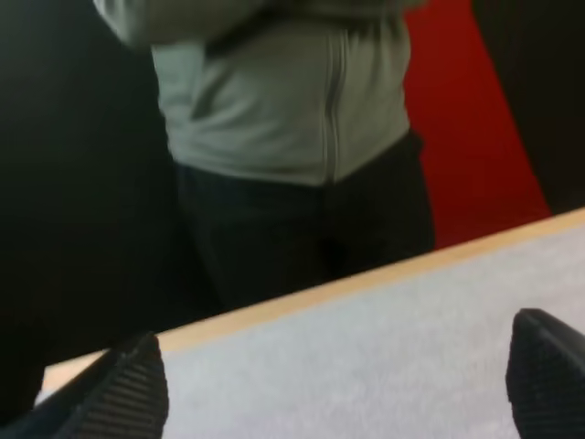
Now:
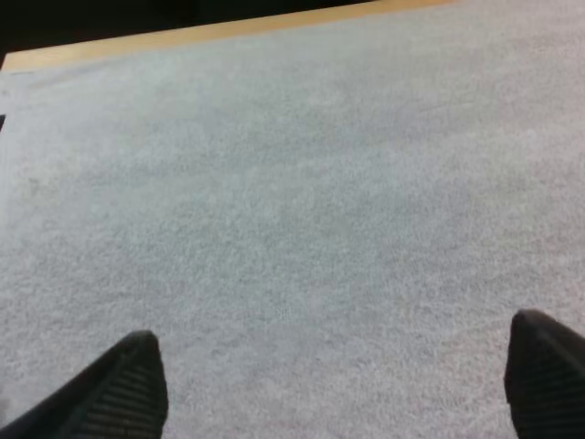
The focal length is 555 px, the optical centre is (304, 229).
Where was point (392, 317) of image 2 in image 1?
out of view
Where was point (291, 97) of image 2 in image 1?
[314, 393]
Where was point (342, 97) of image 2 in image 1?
[362, 389]
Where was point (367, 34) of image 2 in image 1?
[373, 311]
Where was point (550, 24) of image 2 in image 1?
[536, 284]
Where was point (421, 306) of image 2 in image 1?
out of view
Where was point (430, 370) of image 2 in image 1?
out of view
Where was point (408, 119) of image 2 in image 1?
[427, 411]
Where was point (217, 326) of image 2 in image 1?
out of view
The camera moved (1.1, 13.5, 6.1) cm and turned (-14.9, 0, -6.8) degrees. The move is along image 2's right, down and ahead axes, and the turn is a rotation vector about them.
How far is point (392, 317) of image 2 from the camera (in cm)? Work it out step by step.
Same point in image 1: out of view, so can't triangulate
Estimated depth ≈ 34.0 cm
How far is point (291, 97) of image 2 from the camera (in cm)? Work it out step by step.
Same point in image 1: (314, 393)
Lens distortion: small
With the camera's turn undone = (314, 393) rotated by (14.9, 0, 6.8) degrees = (303, 244)
Shift in y = 244 - 97 = 147 px
Pixels from centre = 244 - 229 = 15 px
Depth = (focal length × move down - pixels from centre × move ahead) / shift = (555 × 13.5 - 15 × 6.1) / 147 = (7492.5 - 91.5) / 147 = 7401 / 147 = 50.3 cm
